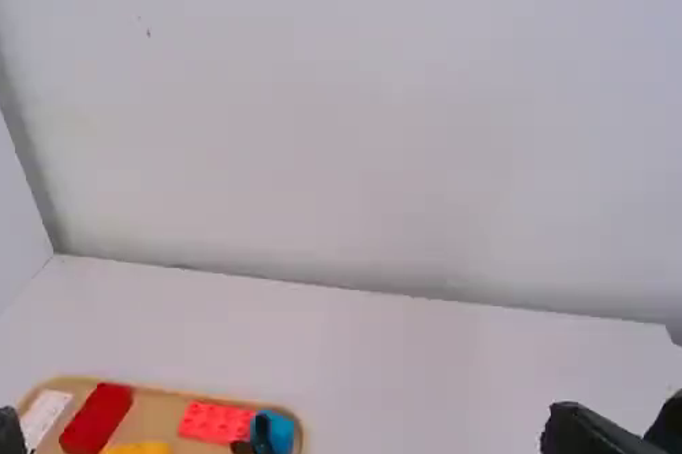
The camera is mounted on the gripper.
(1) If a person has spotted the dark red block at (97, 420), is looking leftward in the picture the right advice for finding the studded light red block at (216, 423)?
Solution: no
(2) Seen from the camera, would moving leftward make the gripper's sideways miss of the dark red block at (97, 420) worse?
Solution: no
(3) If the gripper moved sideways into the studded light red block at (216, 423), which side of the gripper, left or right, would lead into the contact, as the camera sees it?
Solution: left
